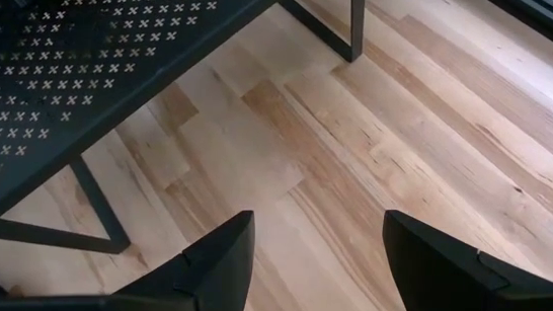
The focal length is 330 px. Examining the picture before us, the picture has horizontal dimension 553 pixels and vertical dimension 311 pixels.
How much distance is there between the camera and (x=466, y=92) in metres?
0.32

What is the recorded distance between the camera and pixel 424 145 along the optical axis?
30.7 cm

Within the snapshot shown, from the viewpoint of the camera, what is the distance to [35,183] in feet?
0.65

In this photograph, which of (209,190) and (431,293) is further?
(209,190)

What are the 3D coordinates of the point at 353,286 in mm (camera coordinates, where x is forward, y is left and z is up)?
(277, -67, -113)

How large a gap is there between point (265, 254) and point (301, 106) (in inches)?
6.10

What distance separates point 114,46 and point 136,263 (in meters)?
0.21

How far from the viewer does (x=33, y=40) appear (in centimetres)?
23.5

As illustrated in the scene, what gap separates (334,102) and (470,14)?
0.18 metres

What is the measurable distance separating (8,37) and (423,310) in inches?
11.88

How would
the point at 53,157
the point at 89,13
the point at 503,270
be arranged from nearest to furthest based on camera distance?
the point at 503,270
the point at 53,157
the point at 89,13

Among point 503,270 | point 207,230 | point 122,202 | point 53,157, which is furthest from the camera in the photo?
point 122,202

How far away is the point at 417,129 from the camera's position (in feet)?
1.03

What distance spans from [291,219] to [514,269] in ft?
0.83

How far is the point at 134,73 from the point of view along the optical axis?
0.20m

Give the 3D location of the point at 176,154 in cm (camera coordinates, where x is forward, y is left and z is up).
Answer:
(35.8, 10.6, 0.1)

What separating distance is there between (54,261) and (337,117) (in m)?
0.33

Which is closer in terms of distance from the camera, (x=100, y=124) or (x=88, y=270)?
(x=100, y=124)

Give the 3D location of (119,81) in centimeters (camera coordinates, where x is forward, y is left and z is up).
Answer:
(20.5, 9.5, 4.5)

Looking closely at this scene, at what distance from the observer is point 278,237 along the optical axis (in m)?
0.30

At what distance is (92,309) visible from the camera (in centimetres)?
3.5

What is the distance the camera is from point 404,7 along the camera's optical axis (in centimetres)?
36.7

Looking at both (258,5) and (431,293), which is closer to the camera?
(431,293)
